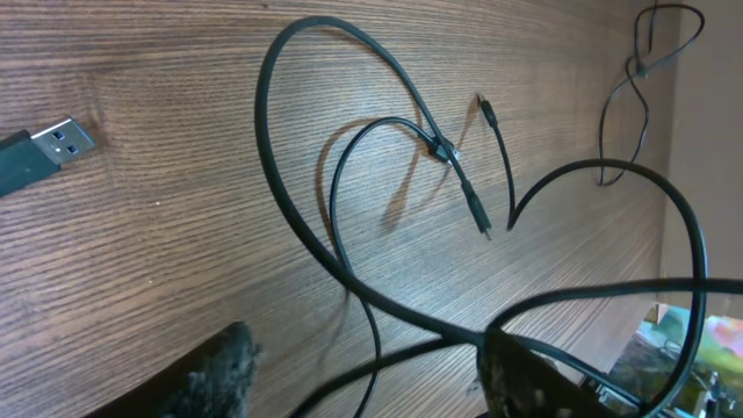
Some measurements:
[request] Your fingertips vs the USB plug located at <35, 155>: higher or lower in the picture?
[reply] lower
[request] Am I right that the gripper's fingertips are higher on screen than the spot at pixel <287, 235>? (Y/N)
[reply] N
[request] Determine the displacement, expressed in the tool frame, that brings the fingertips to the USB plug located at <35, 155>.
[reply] left 11.4 cm, up 3.3 cm, forward 5.2 cm
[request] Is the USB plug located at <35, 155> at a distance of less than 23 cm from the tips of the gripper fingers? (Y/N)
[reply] Y
